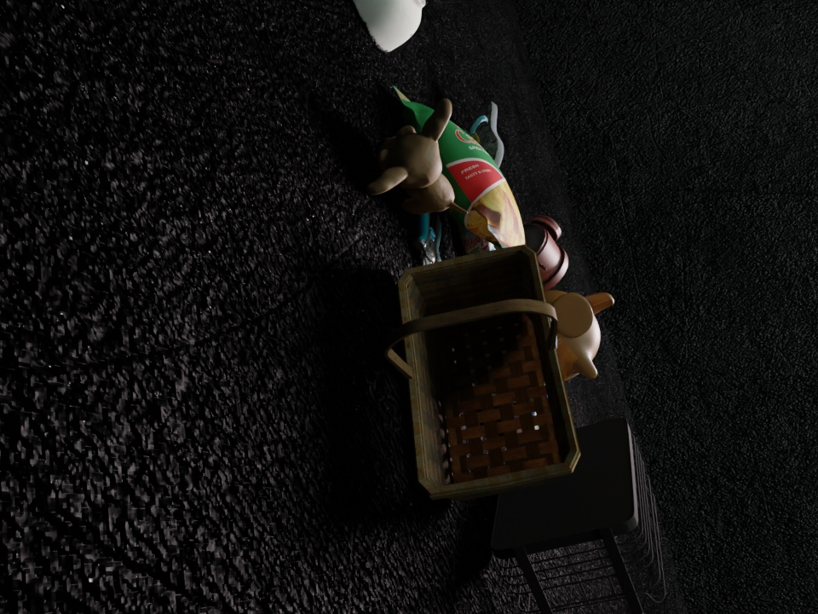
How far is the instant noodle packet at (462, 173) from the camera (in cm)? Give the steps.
Edge pixels: (393, 87), (524, 244)
Actual size ≈ 27.7 cm
Size in pixels = √((524 − 393)² + (244 − 87)²) = 204 px
Focal length ≈ 780 px
Depth = focal length × actual size / size in pixels = 780 × 27.7 / 204 = 105.9 cm
